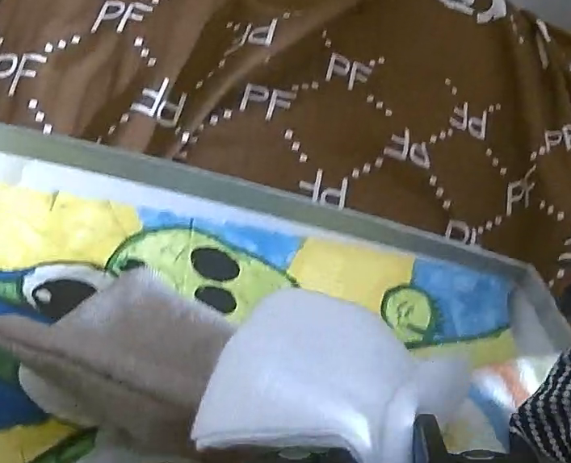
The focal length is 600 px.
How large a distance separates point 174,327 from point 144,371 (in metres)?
0.04

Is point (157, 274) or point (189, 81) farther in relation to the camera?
point (189, 81)

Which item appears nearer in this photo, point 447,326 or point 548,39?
point 447,326

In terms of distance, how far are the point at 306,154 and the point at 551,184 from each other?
0.17m

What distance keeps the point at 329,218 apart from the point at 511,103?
21.8 cm

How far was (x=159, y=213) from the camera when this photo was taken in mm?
317

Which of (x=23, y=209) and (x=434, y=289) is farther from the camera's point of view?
(x=434, y=289)

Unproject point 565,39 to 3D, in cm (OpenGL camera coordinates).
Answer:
(41.8, 30.7, -82.6)

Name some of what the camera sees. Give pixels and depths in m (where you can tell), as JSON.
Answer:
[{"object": "folded white sock", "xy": [316, 383]}, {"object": "open box", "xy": [219, 185], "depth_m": 0.318}, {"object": "grey sock", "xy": [114, 367], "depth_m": 0.181}]

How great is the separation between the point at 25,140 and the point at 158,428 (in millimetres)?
181

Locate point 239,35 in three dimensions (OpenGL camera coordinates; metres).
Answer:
(-0.033, 0.130, -0.388)

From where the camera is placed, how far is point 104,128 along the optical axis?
0.33 m

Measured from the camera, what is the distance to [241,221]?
327 mm

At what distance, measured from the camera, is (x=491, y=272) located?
360 mm

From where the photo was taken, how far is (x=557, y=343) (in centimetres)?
31.8

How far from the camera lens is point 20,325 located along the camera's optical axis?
18.5cm

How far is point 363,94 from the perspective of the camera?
415 millimetres

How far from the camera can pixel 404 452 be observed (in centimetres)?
12.4
